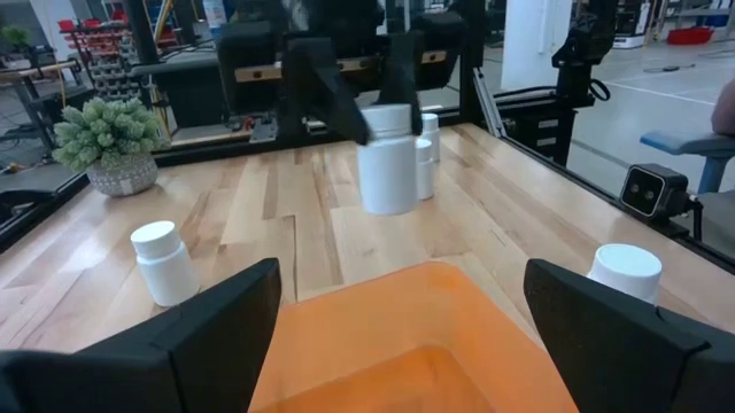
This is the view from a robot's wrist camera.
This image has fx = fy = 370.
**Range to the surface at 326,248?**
0.407 metres

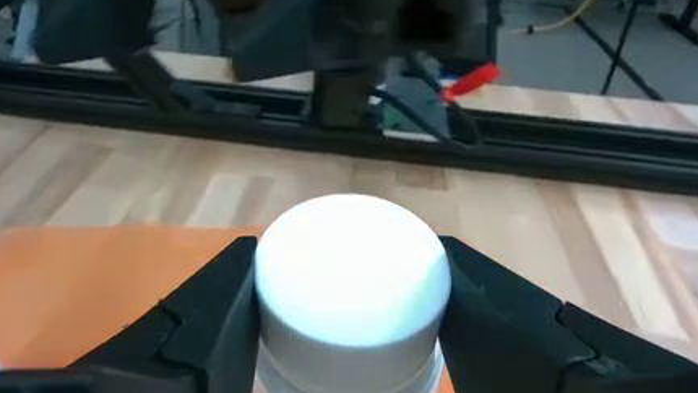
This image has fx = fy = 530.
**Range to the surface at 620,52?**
3.065 metres

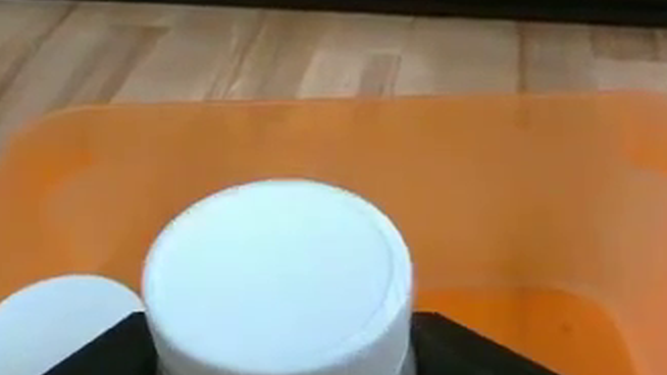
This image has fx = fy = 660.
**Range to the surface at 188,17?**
0.381 metres

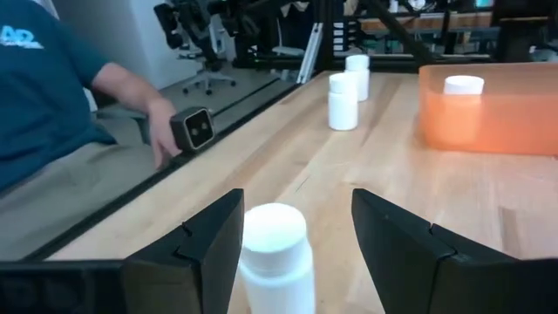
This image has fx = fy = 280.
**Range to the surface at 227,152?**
0.368 metres

